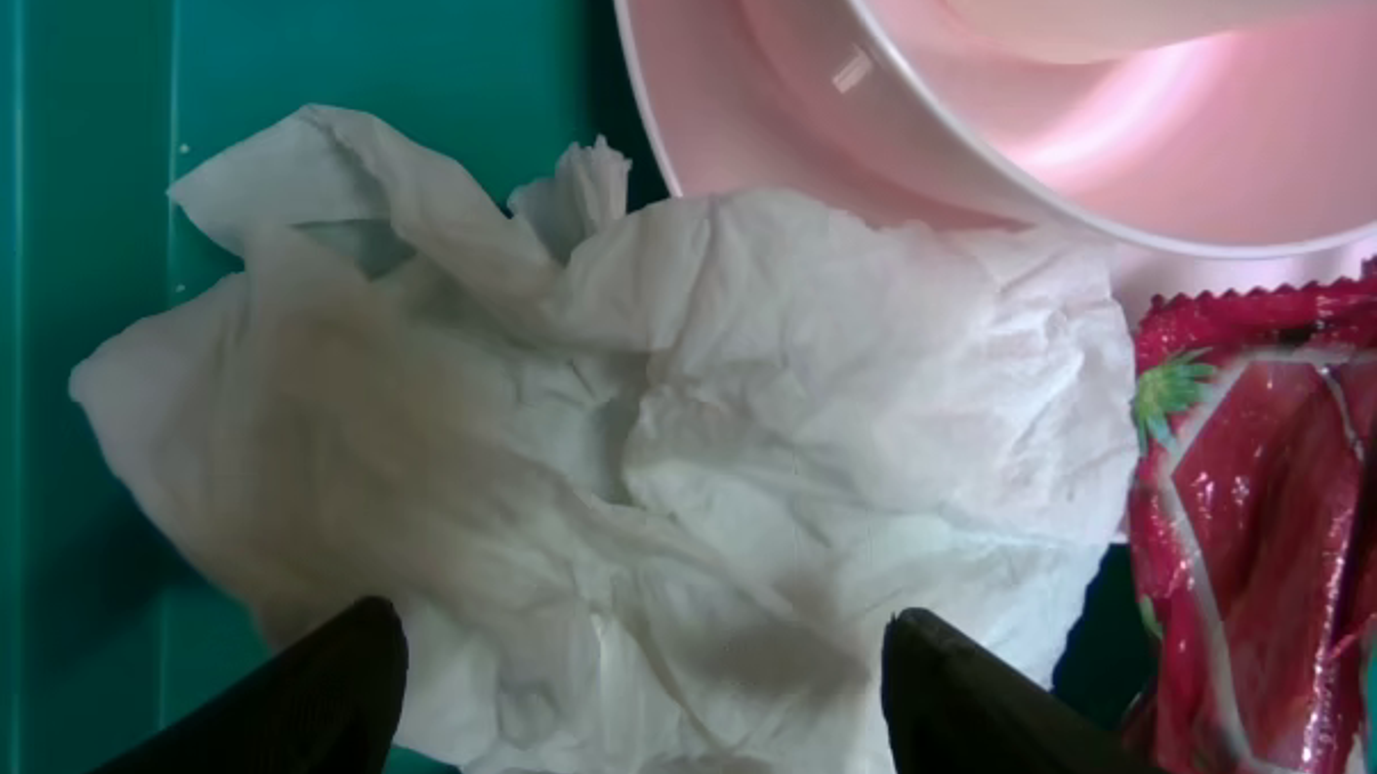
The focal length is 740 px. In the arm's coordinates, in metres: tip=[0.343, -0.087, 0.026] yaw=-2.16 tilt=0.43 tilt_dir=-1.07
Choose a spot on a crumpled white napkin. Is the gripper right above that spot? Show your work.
Crumpled white napkin: pixel (626, 457)
Where the gripper would land: (633, 621)
Error right in the picture ≈ -0.001 m
Error up in the picture ≈ 0.022 m
Picture right, in the arm's axes = (cos(yaw), sin(yaw)) = (cos(-2.16), sin(-2.16)) = (-0.556, -0.831)
Picture up, in the arm's axes = (-sin(yaw), cos(yaw)) = (0.831, -0.556)
Move = error right · picture right + error up · picture up = -0.001 · (-0.556, -0.831) + 0.022 · (0.831, -0.556) = (0.019, -0.011) m
Target = tip + move = (0.343, -0.087) + (0.019, -0.011) = (0.362, -0.098) m
Distance to move = √(0.019² + (-0.011)²) = 0.022 m
Lined up (within 0.02 m)? 0.022 ≥ 0.02, so no
